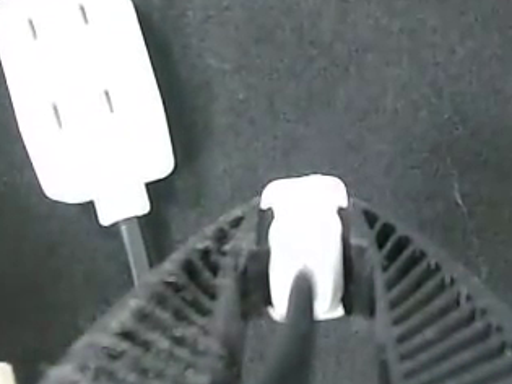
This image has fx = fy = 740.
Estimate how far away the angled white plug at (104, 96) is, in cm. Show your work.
Physical span ≈ 3.1 cm
Opposite edges: (19, 122), (155, 82)
Span in the image = √((155 − 19)² + (122 − 82)²) = 142 px
Distance = focal length × physical span / span in the image = 740 × 3.1 / 142 = 16.2 cm
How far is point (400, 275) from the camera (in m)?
0.112
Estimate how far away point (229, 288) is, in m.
0.106
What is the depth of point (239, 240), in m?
0.118
